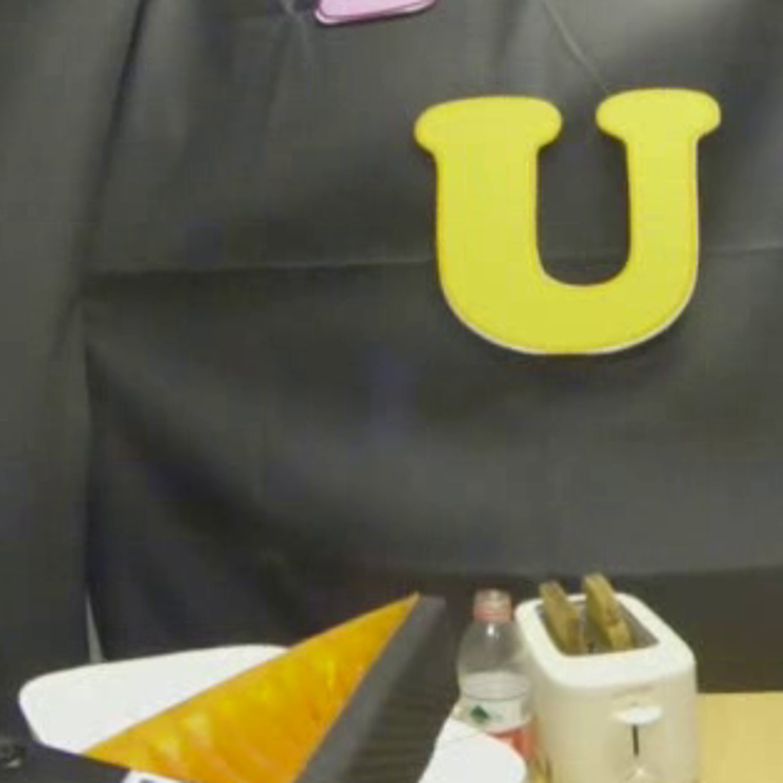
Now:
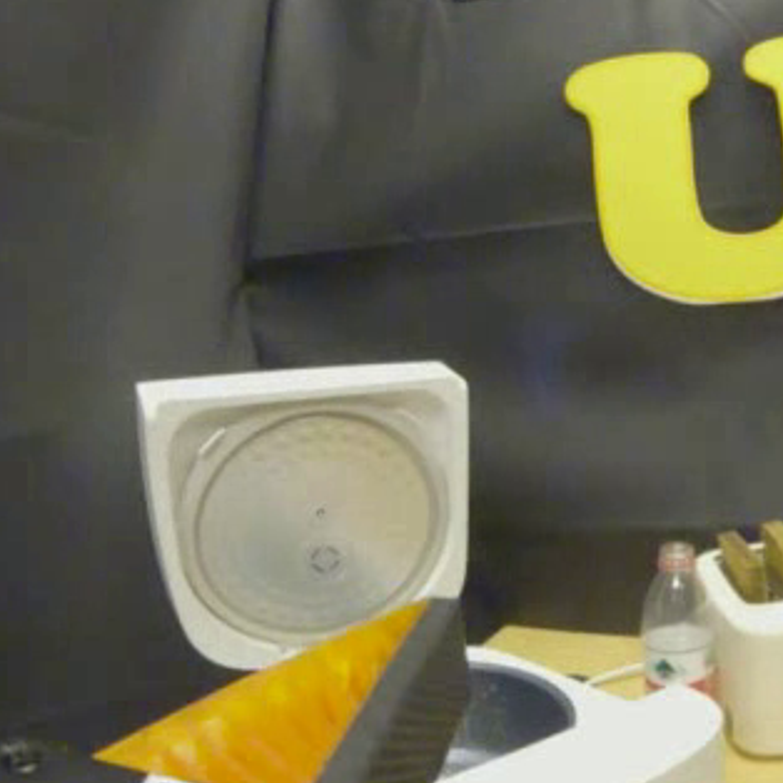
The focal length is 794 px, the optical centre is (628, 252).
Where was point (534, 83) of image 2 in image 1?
[386, 117]
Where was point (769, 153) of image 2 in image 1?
[613, 206]
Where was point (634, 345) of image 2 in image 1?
[470, 387]
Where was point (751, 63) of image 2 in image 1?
[604, 115]
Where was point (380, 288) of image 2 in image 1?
[216, 312]
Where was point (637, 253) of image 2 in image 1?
[473, 297]
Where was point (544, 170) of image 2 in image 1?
[392, 206]
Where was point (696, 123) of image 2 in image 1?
[543, 170]
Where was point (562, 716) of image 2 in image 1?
hidden
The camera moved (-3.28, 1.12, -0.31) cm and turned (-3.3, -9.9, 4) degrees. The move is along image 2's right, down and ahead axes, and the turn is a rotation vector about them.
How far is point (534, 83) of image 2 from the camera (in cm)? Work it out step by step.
In image 1: (386, 117)
Lens distortion: too large to triangulate
Depth ≈ 104.4 cm
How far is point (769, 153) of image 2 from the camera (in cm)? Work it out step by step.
In image 1: (613, 206)
Lens distortion: too large to triangulate
Depth ≈ 94.6 cm
